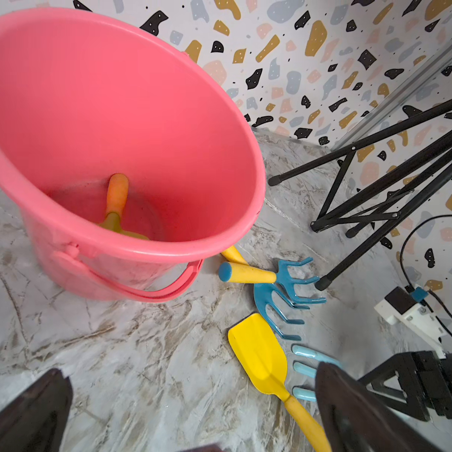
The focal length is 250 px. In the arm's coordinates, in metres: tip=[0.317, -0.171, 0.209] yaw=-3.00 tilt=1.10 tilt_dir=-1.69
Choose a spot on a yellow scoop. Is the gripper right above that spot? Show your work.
Yellow scoop: at (254, 342)
Spot straight below the gripper: (100, 397)
Gap right in the picture ≈ 0.191 m
Gap up in the picture ≈ 0.063 m
Picture right, in the arm's axes = (cos(yaw), sin(yaw)) = (cos(-3.00), sin(-3.00)) = (-0.990, -0.141)
Picture up, in the arm's axes = (-sin(yaw), cos(yaw)) = (0.141, -0.990)
Move = gap right × picture right + gap up × picture up = 0.191 × (-0.990, -0.141) + 0.063 × (0.141, -0.990) = (-0.180, -0.089) m
Target = tip + move = (0.317, -0.171) + (-0.180, -0.089) = (0.137, -0.260) m
Length of the move = √((-0.180)² + (-0.089)²) = 0.201 m
Lined up (within 0.02 m)? 0.201 ≥ 0.02, so no
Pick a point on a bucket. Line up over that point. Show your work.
Bucket: at (81, 101)
Spot straight below the gripper: (100, 397)
Gap right in the picture ≈ -0.082 m
Gap up in the picture ≈ 0.222 m
Picture right, in the arm's axes = (cos(yaw), sin(yaw)) = (cos(-3.00), sin(-3.00)) = (-0.990, -0.141)
Picture up, in the arm's axes = (-sin(yaw), cos(yaw)) = (0.141, -0.990)
Move = gap right × picture right + gap up × picture up = -0.082 × (-0.990, -0.141) + 0.222 × (0.141, -0.990) = (0.112, -0.208) m
Target = tip + move = (0.317, -0.171) + (0.112, -0.208) = (0.429, -0.379) m
Length of the move = √(0.112² + (-0.208)²) = 0.236 m
Lined up before the move (within 0.02 m)? 0.236 ≥ 0.02, so no
